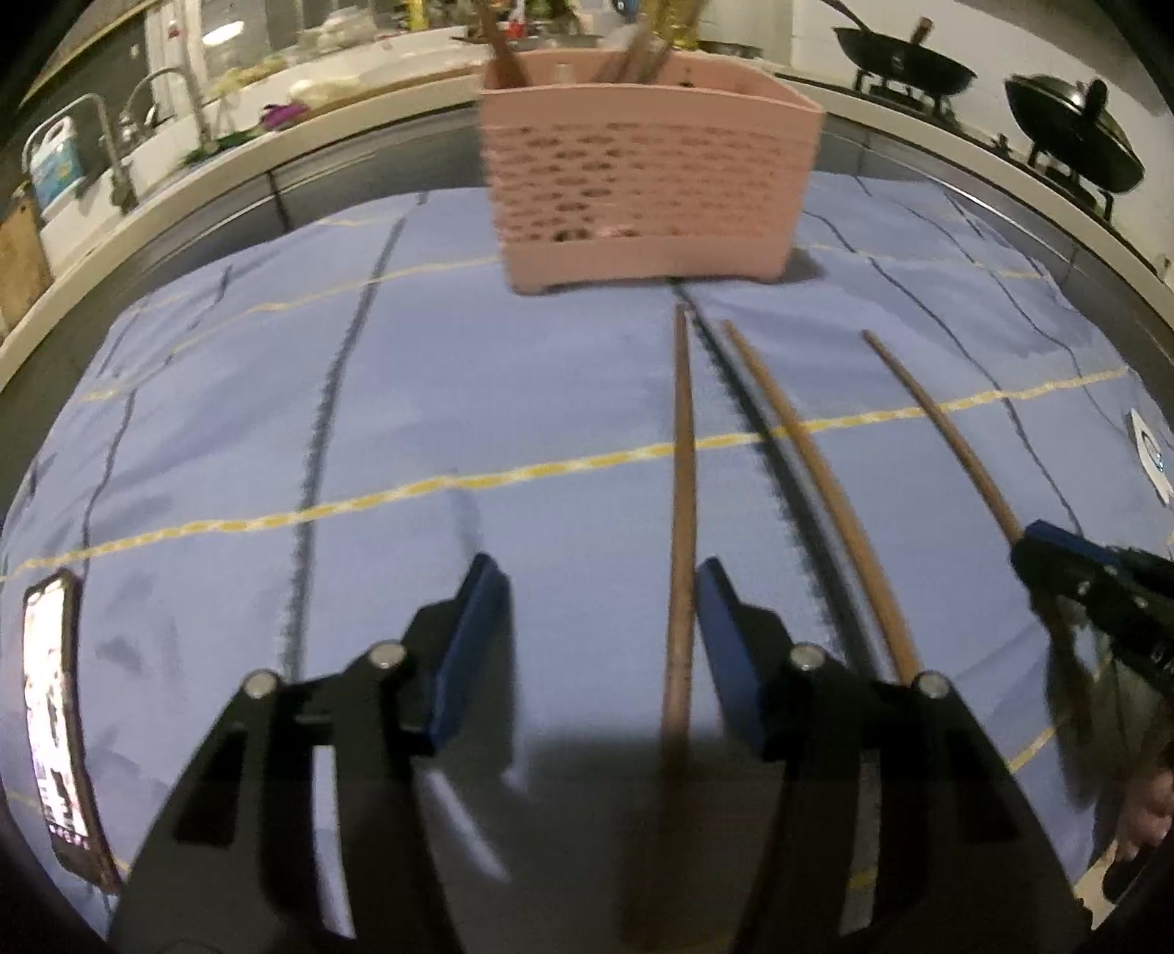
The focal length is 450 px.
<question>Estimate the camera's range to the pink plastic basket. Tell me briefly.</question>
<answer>The distance from the camera to the pink plastic basket is 17.0 cm.</answer>
